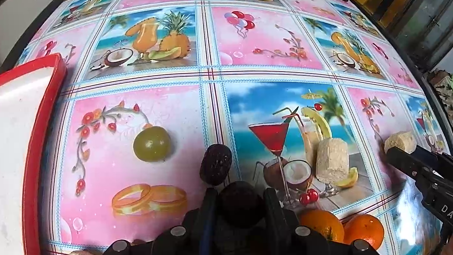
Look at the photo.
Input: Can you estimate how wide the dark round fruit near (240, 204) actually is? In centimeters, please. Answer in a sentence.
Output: The physical width of the dark round fruit near (240, 204) comes out to 2.7 cm.
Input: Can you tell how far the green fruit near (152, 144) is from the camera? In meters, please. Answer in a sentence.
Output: Relative to the camera, the green fruit near (152, 144) sits at a depth of 0.118 m.
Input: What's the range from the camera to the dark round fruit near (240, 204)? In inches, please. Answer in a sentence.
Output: The camera is separated from the dark round fruit near (240, 204) by 4.3 in.
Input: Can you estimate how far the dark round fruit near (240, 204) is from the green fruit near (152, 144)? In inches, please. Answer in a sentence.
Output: Taking depth into account, the green fruit near (152, 144) and the dark round fruit near (240, 204) are 2.6 in apart.
